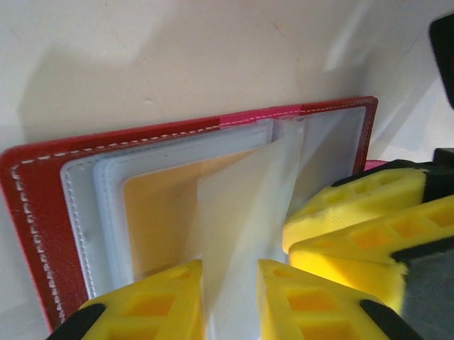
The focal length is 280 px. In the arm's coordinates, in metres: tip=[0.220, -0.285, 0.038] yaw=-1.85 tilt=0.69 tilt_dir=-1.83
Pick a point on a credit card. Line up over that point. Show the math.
Credit card: pixel (159, 220)
Where the gripper would land: (205, 249)
Error right in the picture ≈ -0.016 m
Error up in the picture ≈ 0.020 m
Picture right, in the arm's axes = (cos(yaw), sin(yaw)) = (cos(-1.85), sin(-1.85)) = (-0.276, -0.961)
Picture up, in the arm's axes = (-sin(yaw), cos(yaw)) = (0.961, -0.276)
Move = error right · picture right + error up · picture up = -0.016 · (-0.276, -0.961) + 0.020 · (0.961, -0.276) = (0.024, 0.010) m
Target = tip + move = (0.220, -0.285) + (0.024, 0.010) = (0.244, -0.275) m
Distance to move = √(0.024² + 0.010²) = 0.026 m
Already lined up (within 0.02 m)? 0.026 ≥ 0.02, so no
